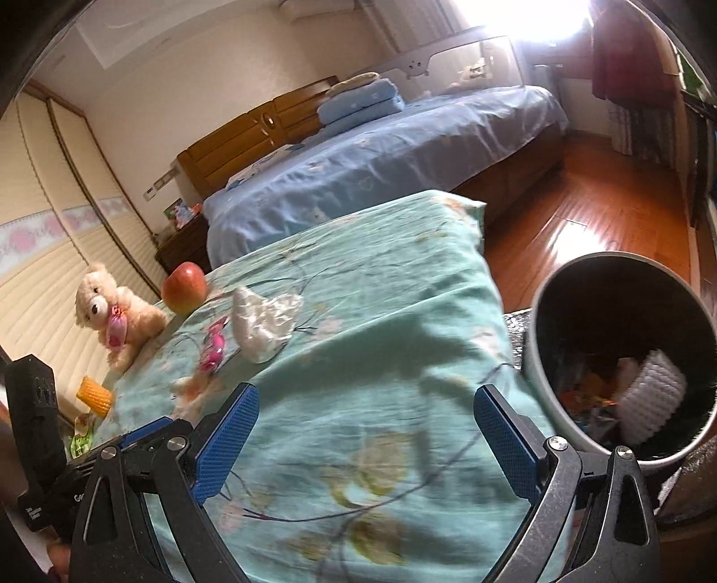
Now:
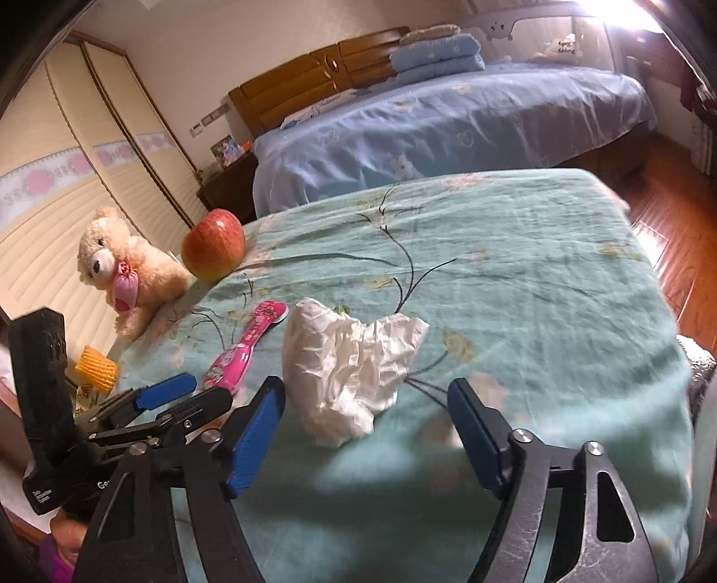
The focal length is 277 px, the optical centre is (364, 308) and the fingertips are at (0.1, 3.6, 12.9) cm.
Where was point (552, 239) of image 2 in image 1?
[386, 242]
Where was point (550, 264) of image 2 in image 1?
[379, 256]
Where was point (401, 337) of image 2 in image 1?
[287, 304]
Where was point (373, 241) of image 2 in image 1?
[286, 269]
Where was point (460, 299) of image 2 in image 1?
[326, 287]
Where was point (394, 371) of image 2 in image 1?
[284, 319]
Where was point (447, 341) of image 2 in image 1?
[316, 307]
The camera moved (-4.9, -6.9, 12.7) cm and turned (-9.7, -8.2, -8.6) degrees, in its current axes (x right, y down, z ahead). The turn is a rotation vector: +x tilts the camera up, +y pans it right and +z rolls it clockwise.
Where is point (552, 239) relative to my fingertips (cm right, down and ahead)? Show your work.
In image 1: (386, 242)
Lens distortion: too large to triangulate
Depth by eye ≈ 15.4 cm
Right of the camera ≈ 12.9 cm
Down from the camera ≈ -4.7 cm
Offset = (right, down, depth) - fingertips = (12.9, -4.7, 15.4) - (0.1, 3.6, 12.9) = (12.8, -8.3, 2.5) cm
Is that point where the fingertips would close? no
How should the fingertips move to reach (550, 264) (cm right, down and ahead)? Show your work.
In image 1: (379, 256)
Lens distortion: too large to triangulate
Depth by eye ≈ 14.4 cm
Right of the camera ≈ 11.7 cm
Down from the camera ≈ -2.7 cm
Offset = (right, down, depth) - fingertips = (11.7, -2.7, 14.4) - (0.1, 3.6, 12.9) = (11.6, -6.3, 1.5) cm
Is that point where the fingertips would close? no
